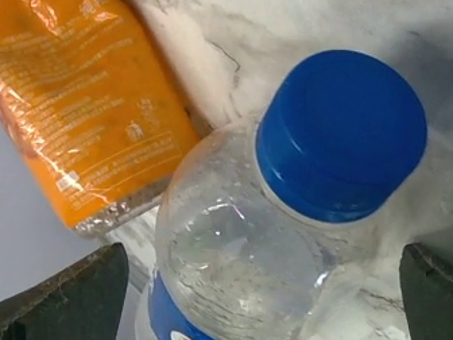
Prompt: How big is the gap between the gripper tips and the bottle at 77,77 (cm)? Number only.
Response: 9.7

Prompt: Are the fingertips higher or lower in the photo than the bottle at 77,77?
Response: lower

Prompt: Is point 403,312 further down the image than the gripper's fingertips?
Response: yes

